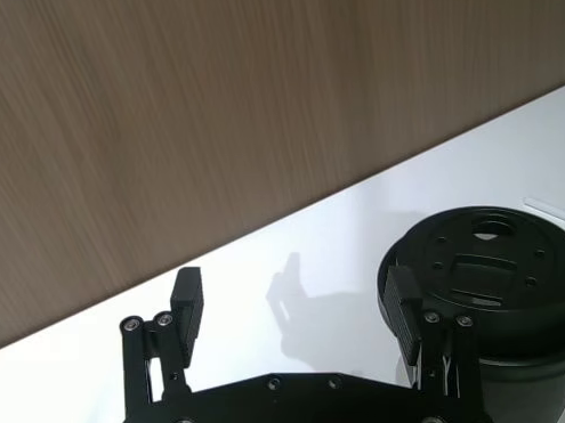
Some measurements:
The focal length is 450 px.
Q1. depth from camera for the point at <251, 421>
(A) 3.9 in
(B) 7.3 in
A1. A

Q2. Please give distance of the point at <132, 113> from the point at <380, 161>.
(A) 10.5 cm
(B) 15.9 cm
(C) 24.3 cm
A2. C

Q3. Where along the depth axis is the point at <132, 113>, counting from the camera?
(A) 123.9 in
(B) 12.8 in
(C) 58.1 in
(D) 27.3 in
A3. B

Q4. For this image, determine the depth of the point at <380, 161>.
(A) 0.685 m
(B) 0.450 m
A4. B

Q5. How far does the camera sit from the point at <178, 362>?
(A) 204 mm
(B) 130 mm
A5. B

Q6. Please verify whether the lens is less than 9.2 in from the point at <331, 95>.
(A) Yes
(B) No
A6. B

